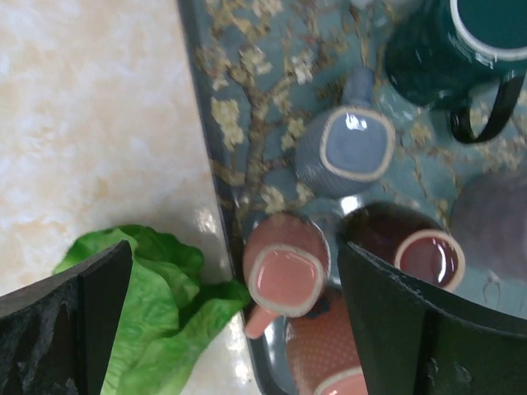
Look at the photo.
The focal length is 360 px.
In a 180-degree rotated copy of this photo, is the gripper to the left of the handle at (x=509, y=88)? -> No
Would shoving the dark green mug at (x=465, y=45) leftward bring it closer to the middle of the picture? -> Yes
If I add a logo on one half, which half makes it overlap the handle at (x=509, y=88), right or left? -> Right
